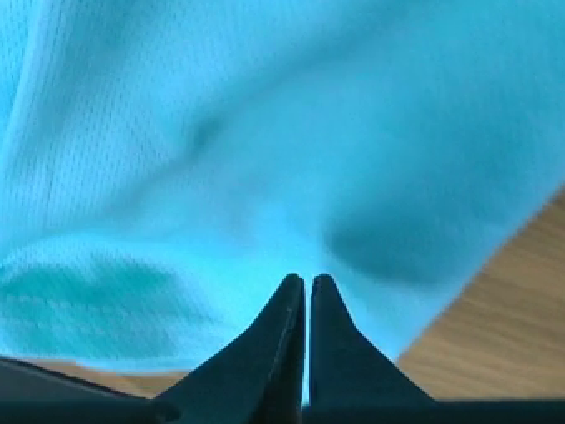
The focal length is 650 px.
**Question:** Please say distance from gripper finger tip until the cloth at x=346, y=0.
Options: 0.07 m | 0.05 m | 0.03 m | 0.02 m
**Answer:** 0.07 m

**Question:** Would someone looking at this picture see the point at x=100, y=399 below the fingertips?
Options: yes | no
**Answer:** yes

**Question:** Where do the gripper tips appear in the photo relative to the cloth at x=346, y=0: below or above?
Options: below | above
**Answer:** below

